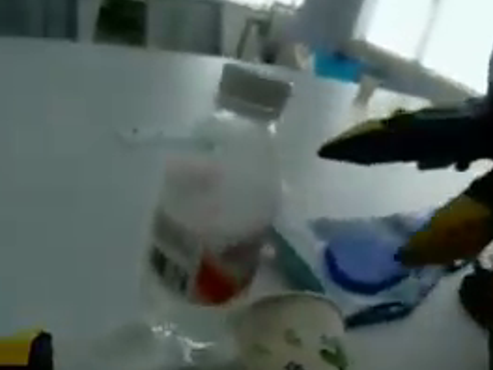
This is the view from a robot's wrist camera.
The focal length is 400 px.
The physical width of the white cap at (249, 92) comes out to 19 millimetres.
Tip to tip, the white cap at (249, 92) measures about 30 millimetres.
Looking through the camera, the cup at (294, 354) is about 182 millimetres away.
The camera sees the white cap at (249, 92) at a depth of 168 millimetres.
